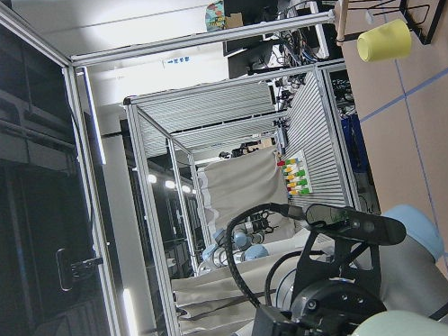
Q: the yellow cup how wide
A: 2.5 inches
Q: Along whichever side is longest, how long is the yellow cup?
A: 4.0 inches
